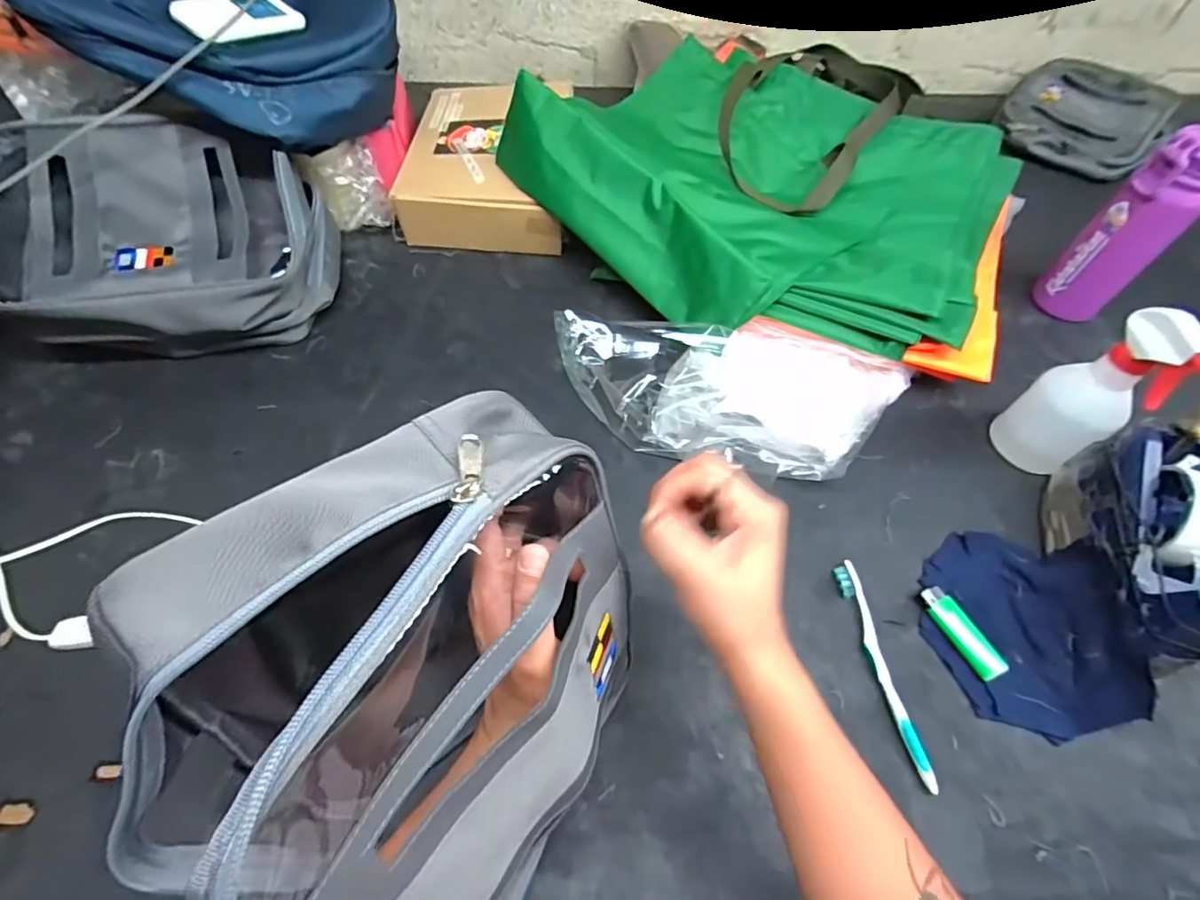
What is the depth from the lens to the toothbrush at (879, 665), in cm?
45.9
